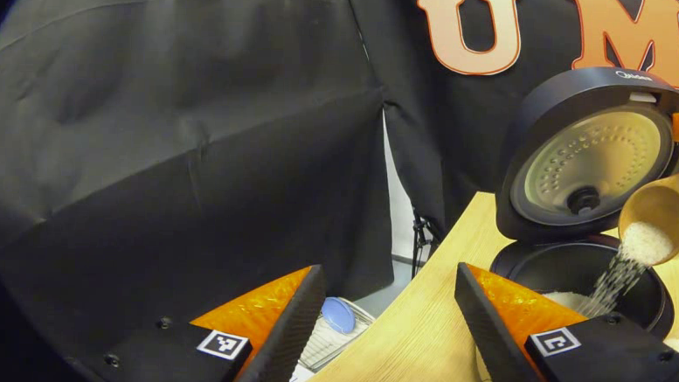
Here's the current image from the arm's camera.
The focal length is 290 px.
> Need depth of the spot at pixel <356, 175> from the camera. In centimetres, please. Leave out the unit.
97.4
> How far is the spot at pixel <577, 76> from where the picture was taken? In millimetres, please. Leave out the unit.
145
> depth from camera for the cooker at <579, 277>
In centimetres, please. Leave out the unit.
28.4
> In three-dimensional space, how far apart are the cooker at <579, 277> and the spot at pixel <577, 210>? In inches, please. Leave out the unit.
5.8
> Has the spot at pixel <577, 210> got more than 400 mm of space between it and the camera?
No.
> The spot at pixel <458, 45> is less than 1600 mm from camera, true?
Yes.
